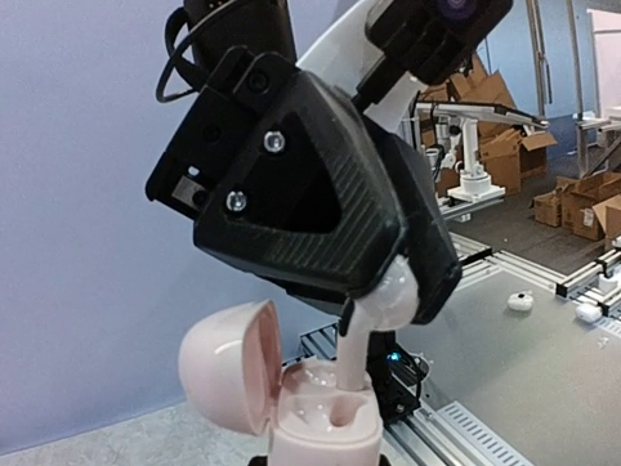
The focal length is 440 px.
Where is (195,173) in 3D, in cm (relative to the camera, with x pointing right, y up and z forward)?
(-4.0, 2.1, 14.9)

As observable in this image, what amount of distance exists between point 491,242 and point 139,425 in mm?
2805

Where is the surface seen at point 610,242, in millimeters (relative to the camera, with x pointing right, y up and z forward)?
(2000, -48, 2461)

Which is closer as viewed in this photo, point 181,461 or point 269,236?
point 269,236

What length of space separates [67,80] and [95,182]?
0.174 metres

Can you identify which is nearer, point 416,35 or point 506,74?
point 416,35

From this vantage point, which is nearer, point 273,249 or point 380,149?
point 273,249

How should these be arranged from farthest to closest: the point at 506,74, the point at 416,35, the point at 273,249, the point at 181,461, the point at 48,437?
the point at 506,74, the point at 48,437, the point at 181,461, the point at 416,35, the point at 273,249

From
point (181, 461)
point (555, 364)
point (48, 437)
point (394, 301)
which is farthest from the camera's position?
point (48, 437)

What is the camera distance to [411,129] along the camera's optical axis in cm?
81.1

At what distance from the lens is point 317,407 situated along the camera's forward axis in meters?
0.071

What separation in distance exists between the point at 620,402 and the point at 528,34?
4836 mm

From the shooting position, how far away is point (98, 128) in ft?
2.077

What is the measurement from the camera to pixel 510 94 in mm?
3949

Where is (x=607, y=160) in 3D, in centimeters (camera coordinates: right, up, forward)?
(277.1, 70.5, 342.0)

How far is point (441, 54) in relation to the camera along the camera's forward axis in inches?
5.49

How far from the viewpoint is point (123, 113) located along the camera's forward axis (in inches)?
25.31

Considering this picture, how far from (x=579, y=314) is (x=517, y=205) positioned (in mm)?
3210

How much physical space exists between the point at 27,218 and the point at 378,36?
686mm

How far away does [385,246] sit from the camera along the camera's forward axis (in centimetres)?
7.7

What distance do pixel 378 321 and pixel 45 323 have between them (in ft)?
2.523

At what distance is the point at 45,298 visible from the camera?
25.87 inches

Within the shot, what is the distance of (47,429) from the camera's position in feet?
2.303
